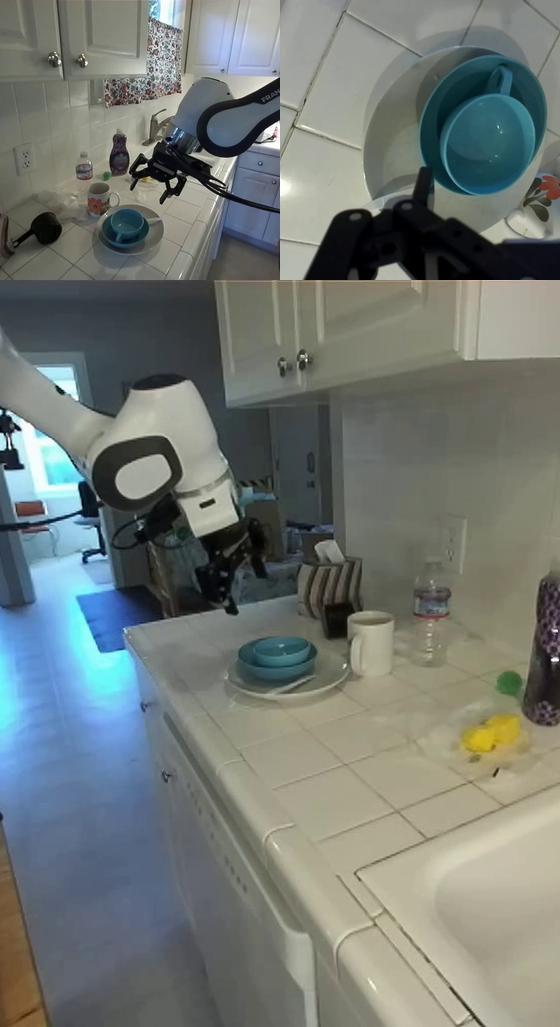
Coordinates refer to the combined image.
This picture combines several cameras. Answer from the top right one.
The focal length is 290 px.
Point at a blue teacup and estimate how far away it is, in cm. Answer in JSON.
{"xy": [487, 147], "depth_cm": 32.1}
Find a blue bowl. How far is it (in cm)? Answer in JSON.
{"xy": [459, 90], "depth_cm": 28.5}
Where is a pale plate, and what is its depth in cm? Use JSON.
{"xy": [394, 145], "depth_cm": 29.4}
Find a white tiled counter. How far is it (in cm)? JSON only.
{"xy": [315, 185], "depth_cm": 28.6}
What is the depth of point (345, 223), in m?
0.103
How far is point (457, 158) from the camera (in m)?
0.309
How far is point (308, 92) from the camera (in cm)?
26.0
